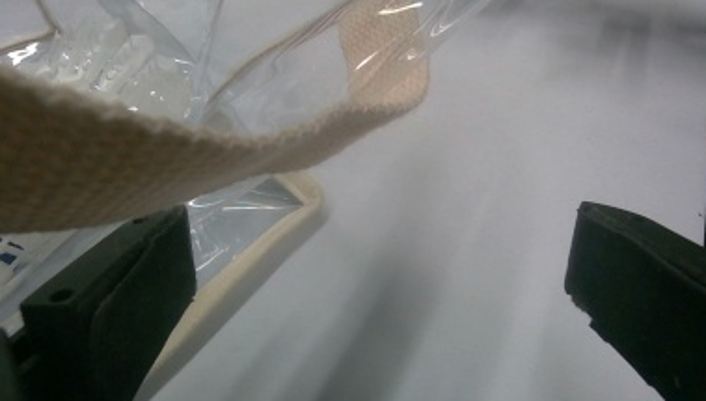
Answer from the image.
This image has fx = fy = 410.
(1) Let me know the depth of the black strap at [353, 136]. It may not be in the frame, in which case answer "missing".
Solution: missing
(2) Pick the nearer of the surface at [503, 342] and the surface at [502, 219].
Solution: The surface at [503, 342], I think.
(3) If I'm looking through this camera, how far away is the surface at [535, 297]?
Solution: 169 mm.
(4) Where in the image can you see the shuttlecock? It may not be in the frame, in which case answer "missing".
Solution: missing
